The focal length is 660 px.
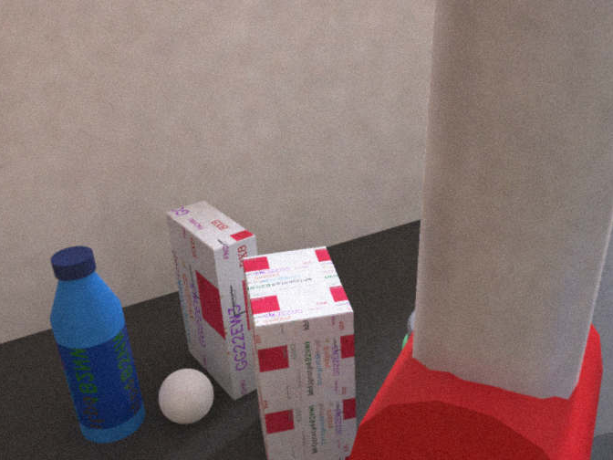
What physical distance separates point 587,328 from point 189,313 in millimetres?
432

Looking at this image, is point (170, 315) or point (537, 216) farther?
point (170, 315)

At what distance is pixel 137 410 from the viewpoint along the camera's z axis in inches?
22.28

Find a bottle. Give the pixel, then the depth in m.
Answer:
(94, 349), 0.516 m

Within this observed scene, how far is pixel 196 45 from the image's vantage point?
65.9cm

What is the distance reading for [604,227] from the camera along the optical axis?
0.719ft

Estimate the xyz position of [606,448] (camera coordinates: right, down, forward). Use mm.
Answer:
(237, 173, 509)

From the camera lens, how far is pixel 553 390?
0.247m

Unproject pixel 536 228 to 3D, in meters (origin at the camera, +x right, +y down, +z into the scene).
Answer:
(0.075, 0.000, 0.210)

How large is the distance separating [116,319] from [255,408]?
148 mm

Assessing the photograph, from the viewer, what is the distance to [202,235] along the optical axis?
0.545m

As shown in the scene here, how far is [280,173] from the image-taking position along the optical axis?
76.0 cm

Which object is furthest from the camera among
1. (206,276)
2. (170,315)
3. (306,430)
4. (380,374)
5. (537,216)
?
(170,315)

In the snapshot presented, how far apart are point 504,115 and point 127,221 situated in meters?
0.561

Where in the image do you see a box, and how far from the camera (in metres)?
(214,292), 0.548 metres

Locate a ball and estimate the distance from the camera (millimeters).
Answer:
(185, 396), 547 millimeters

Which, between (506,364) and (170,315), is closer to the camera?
(506,364)

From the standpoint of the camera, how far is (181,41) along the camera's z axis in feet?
2.136

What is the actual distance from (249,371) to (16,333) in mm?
269

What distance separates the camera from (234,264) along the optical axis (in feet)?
1.766
